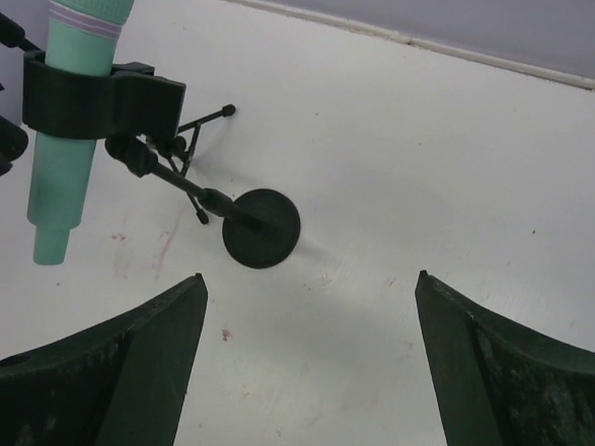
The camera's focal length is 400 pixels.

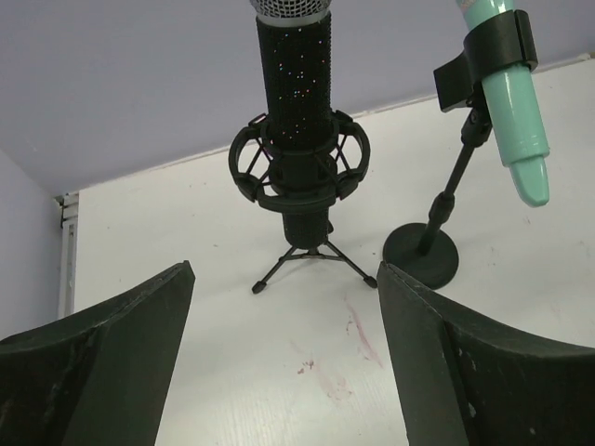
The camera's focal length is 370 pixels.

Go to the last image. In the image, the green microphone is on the right.
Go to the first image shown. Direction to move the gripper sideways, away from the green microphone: right.
